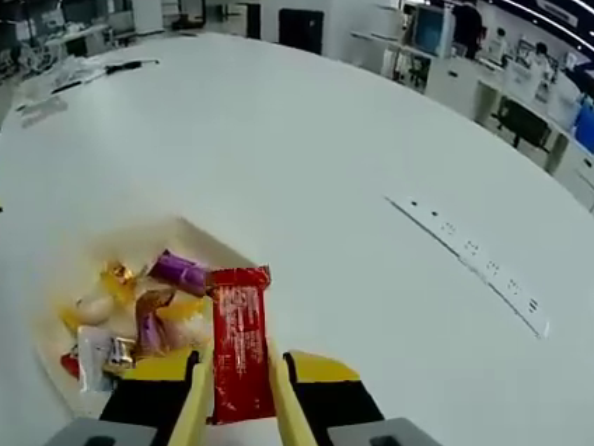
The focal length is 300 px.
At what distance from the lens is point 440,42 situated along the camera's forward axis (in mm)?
1694

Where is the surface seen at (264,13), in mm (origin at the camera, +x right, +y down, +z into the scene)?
(-261, -2354, 2719)

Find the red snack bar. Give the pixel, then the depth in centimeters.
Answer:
(240, 342), 12.9 centimeters

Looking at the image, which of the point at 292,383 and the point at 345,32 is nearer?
the point at 292,383

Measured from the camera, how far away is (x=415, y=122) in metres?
0.66

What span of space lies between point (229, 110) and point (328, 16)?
2428mm

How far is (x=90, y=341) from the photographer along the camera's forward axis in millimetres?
181

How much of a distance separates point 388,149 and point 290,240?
30.7 cm

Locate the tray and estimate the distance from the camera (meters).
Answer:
[196,233], 0.283 meters

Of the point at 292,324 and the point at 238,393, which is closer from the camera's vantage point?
the point at 238,393

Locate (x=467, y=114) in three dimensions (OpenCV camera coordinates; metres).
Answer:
(1.318, -0.795, 1.864)

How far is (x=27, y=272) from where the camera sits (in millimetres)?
237

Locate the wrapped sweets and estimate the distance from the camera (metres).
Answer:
(152, 333), 0.200 metres

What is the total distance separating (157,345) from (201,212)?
0.19m

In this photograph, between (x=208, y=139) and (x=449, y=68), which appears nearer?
(x=208, y=139)

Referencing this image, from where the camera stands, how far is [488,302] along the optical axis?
0.30 m

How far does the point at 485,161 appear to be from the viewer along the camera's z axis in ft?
1.88

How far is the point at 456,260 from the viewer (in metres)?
0.34

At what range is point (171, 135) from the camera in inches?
19.10

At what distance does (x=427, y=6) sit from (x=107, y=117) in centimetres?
232.0
